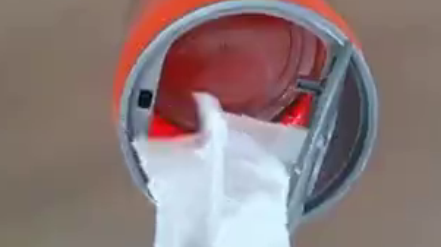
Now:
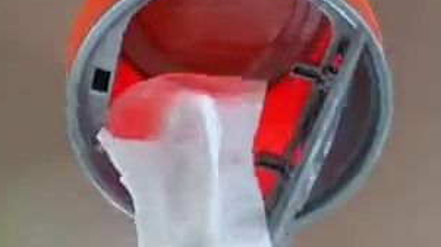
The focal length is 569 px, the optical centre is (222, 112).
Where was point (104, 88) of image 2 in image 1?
[147, 106]
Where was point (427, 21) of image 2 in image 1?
[403, 61]
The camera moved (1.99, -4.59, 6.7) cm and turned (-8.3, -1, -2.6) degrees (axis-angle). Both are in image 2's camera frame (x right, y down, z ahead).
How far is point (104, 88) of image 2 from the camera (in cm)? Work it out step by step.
In image 1: (147, 106)
Lens distortion: small
With the camera's turn undone = (147, 106) rotated by (8.3, 1, 2.6) degrees = (158, 20)
Disparity in y = 20 - 88 = -68 px
Pixels from centre = 20 - 112 = -92 px
Depth = (focal length · move down - pixels from centre · move ahead) / disparity = (569 · (-4.59) - (-92) · 6.7) / (-68) = (-2611.71 - (-616.4)) / (-68) = -1995.31 / (-68) = 29.3 cm
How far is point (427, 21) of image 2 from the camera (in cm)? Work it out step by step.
In image 1: (403, 61)
Lens distortion: small
With the camera's turn undone = (403, 61) rotated by (8.3, 1, 2.6) degrees = (422, -15)
Disparity in y = -15 - 21 = -36 px
Pixels from centre = -15 - 112 = -127 px
Depth = (focal length · move down - pixels from centre · move ahead) / disparity = (569 · (-4.59) - (-127) · 6.7) / (-36) = (-2611.71 - (-850.9)) / (-36) = -1760.81 / (-36) = 48.9 cm
